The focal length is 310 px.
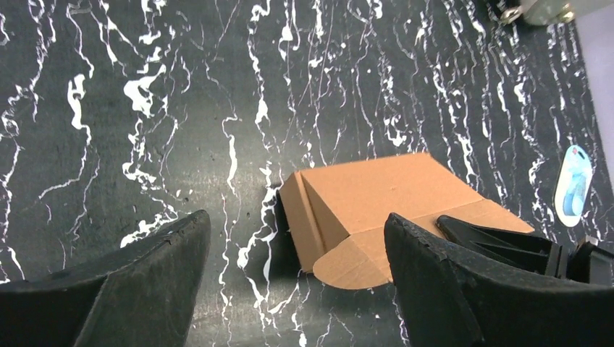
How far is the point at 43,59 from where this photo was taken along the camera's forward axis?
0.282 meters

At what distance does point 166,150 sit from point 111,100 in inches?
2.70

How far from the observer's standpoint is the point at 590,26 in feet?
2.236

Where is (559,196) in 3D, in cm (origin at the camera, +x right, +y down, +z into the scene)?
(45.5, 3.6, 54.5)

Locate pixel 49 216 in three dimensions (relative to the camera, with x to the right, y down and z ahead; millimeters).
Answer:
(-217, 34, 266)

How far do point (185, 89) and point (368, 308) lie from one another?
1.058 feet

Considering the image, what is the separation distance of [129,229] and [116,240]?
0.046ft

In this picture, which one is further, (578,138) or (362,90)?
(578,138)

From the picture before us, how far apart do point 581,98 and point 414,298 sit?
2.528ft

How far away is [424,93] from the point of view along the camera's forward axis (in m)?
0.461

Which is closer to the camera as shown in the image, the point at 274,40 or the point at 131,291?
the point at 131,291

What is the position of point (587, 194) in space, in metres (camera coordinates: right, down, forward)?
(0.540, 0.033, 0.584)

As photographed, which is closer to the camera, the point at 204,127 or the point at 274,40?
the point at 204,127

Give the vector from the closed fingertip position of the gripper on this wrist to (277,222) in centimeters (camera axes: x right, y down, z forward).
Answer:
(-2.4, 3.2, 19.4)

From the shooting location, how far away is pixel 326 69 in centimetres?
40.0

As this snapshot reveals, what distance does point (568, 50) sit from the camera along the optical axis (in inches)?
25.22

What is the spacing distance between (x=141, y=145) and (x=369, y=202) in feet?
0.735

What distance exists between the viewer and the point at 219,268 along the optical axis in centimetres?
31.2

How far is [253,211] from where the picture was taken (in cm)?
33.5

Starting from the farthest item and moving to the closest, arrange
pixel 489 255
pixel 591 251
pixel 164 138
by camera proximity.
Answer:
pixel 164 138 > pixel 489 255 > pixel 591 251

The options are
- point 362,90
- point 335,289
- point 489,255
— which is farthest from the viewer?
point 362,90

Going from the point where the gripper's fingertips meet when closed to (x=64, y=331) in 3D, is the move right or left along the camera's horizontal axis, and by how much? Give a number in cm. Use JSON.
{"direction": "left", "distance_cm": 4.3}

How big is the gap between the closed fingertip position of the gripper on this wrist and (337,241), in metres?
0.113

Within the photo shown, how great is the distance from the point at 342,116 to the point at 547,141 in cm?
42.8

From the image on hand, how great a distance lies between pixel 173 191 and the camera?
1.008ft

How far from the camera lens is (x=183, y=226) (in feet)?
0.378

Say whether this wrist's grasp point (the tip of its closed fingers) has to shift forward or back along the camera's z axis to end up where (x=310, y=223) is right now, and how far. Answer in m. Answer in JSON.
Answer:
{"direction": "forward", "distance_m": 0.132}
